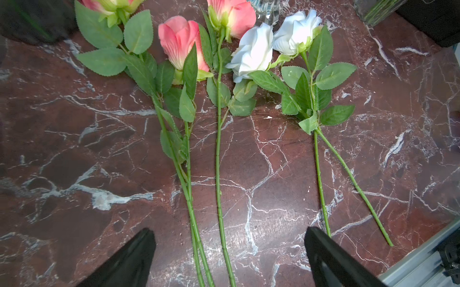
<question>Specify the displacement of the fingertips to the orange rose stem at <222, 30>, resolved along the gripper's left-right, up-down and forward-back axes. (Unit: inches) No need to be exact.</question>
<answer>Left by 0 inches, up by 5 inches and forward by 9 inches.</answer>
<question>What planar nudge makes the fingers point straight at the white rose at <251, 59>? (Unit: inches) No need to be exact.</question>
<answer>Right by 1 inch and up by 3 inches.</answer>
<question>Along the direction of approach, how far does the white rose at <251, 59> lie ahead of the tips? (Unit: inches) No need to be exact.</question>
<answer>Roughly 7 inches.</answer>
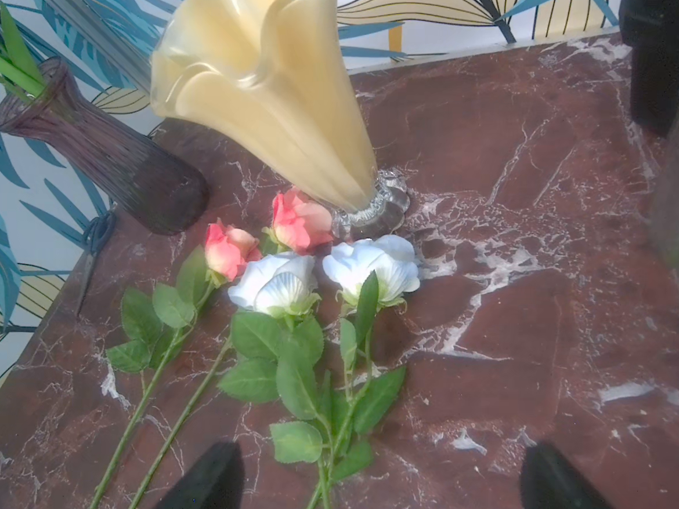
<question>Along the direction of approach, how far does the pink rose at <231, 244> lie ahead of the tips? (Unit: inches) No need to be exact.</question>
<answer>Roughly 13 inches.</answer>
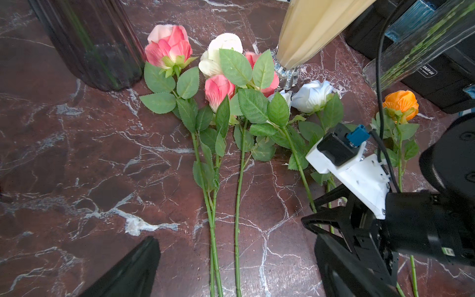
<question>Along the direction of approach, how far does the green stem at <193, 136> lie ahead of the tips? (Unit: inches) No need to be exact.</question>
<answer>Roughly 7 inches.</answer>
